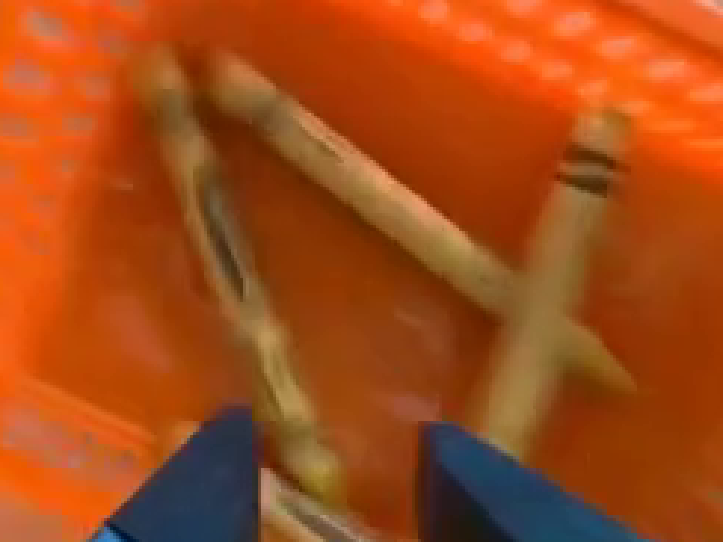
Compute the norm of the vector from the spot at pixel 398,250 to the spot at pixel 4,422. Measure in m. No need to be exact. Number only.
0.08

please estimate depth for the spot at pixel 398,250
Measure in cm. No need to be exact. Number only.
18

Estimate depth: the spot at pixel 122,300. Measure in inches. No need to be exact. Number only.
7

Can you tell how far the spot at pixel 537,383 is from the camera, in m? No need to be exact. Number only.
0.17

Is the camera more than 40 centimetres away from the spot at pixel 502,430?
No.

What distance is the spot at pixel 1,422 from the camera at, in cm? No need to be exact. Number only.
16

